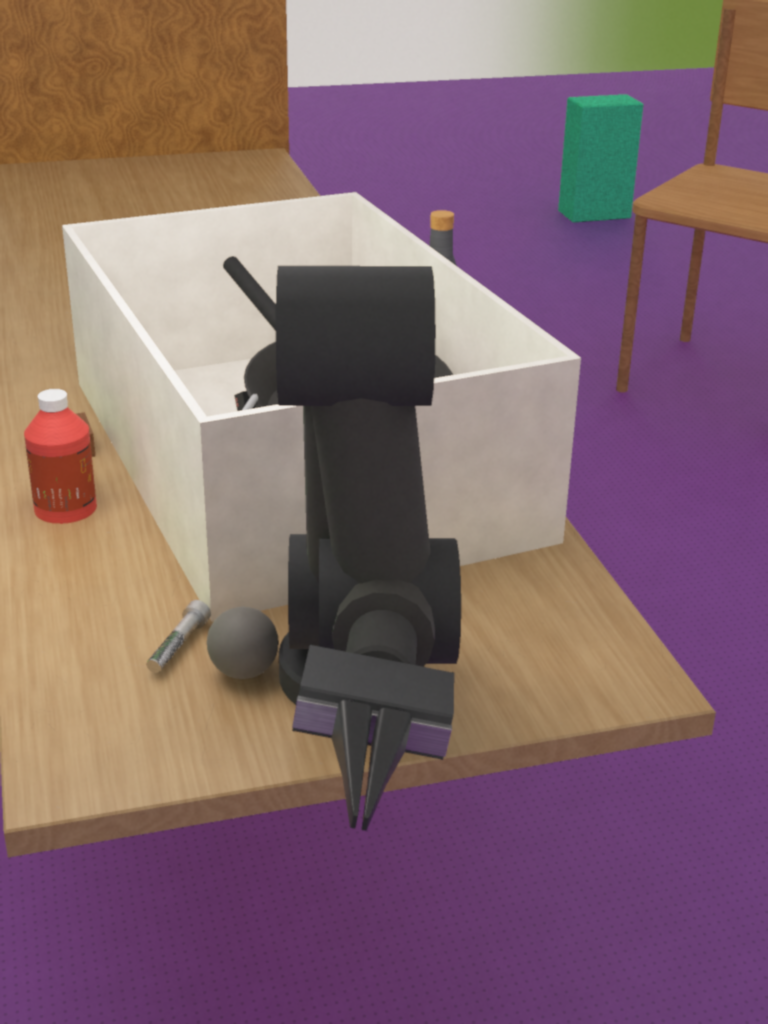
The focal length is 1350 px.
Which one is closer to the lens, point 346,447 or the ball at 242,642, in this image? point 346,447
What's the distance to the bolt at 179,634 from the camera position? 4 ft
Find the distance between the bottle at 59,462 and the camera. 5 ft
